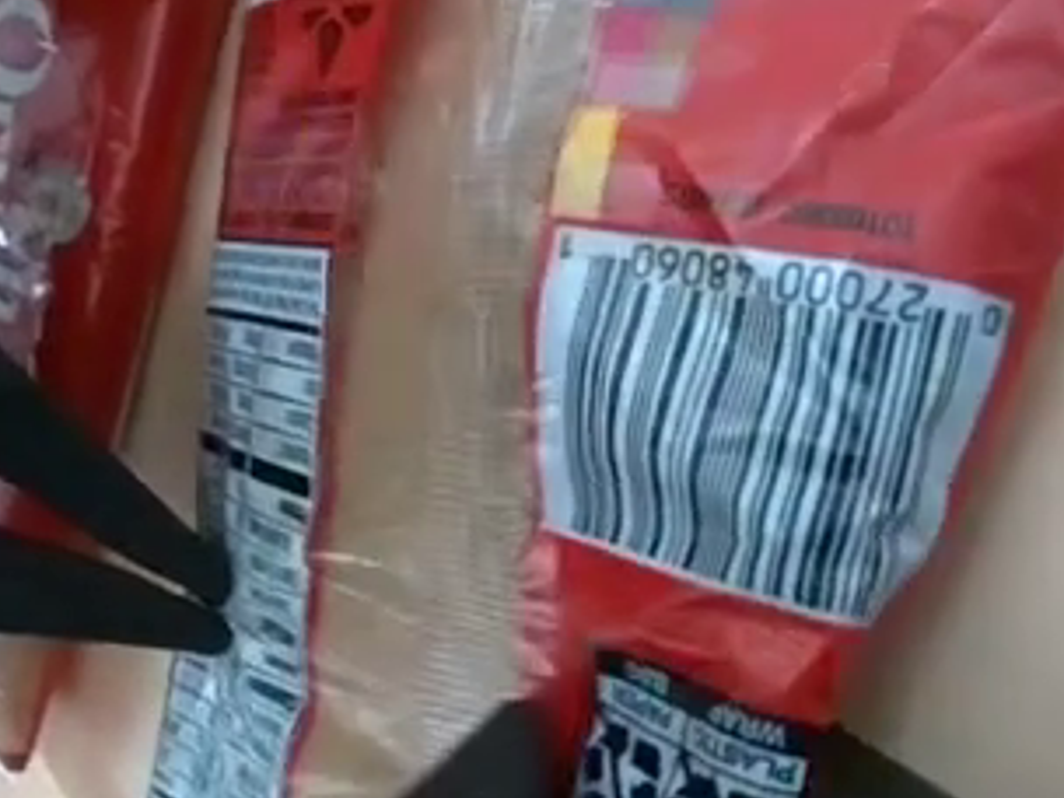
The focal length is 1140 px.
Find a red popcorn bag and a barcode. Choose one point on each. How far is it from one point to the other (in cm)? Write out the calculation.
Red popcorn bag: pixel (824, 169), depth ≈ 8.1 cm
Barcode: pixel (761, 376), depth ≈ 8.3 cm
Difference in the image plane ≈ 1.5 cm
Depth difference = 8.3 - 8.1 = 0.2 cm
Total distance = √(difference in the image plane² + depth difference²) = √(1.5² + 0.2²) = 1.5 cm
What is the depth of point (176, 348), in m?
0.166
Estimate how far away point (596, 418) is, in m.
0.091
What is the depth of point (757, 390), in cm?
8.4
